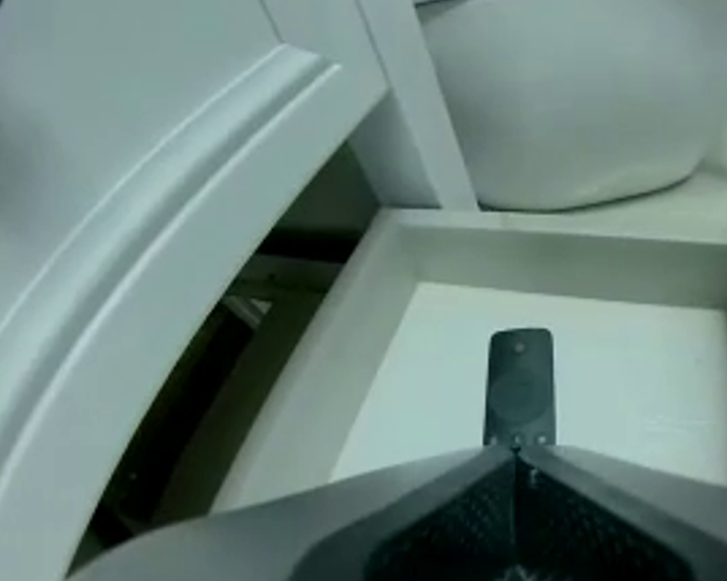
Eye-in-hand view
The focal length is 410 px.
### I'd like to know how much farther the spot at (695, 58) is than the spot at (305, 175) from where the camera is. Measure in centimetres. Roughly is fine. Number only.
17

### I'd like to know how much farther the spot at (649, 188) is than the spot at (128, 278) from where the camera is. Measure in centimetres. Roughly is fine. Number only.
38

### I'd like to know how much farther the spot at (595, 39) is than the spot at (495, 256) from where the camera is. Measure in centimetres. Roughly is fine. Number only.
10

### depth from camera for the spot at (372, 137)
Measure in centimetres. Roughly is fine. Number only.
24

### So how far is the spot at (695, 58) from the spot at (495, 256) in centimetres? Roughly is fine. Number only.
42

